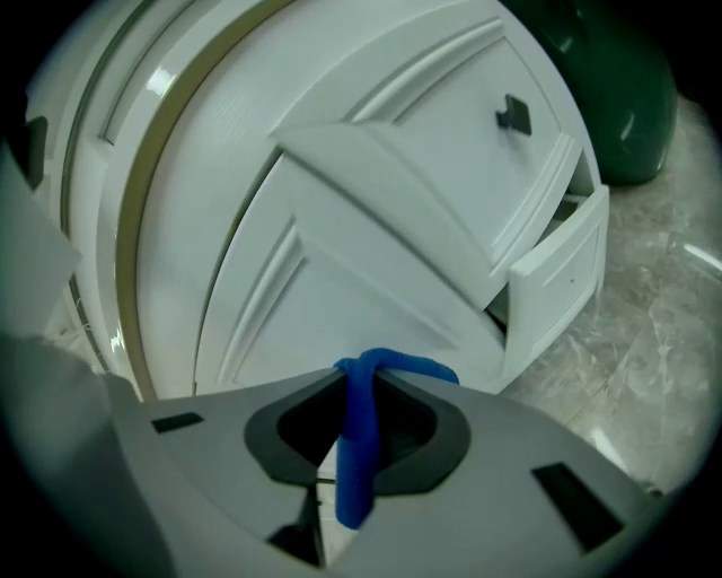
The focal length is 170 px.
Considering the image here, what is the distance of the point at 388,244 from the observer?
121mm

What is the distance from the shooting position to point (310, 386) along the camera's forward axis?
0.247ft

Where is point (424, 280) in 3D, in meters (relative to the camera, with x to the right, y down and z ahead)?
(0.052, -0.005, 0.137)

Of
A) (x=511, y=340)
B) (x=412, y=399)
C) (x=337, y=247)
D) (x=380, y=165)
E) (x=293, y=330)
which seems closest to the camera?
(x=412, y=399)

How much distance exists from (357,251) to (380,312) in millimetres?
58

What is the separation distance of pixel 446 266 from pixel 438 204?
2.01 inches

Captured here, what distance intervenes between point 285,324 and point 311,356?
0.044 metres

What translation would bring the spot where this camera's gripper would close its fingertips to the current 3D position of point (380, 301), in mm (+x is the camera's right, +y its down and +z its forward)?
(23, -40, 35)

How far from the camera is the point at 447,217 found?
116 mm

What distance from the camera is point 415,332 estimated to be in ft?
0.530

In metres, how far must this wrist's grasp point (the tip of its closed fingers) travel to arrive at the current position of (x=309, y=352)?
0.068

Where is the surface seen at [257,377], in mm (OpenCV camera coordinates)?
(-120, 105, 164)

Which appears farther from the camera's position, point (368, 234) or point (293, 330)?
point (293, 330)

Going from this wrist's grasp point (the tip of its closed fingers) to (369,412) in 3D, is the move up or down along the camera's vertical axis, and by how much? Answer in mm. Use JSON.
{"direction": "down", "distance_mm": 22}

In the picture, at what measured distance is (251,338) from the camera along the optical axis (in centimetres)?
14.0

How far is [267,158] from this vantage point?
8.4 centimetres

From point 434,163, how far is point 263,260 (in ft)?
0.454

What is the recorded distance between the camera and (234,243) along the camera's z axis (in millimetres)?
103

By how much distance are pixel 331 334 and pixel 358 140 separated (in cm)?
14.9

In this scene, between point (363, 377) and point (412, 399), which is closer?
point (412, 399)

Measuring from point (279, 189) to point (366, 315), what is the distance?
11.6 centimetres

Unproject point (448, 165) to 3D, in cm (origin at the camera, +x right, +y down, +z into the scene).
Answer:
(6.1, -8.6, 9.8)

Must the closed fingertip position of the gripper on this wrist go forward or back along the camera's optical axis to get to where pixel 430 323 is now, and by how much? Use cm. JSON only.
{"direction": "forward", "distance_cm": 5.2}

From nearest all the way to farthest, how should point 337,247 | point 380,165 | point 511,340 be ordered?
point 380,165
point 337,247
point 511,340

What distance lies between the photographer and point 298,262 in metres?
0.117

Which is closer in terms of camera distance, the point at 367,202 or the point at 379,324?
the point at 367,202

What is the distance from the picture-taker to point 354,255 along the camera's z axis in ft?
0.397
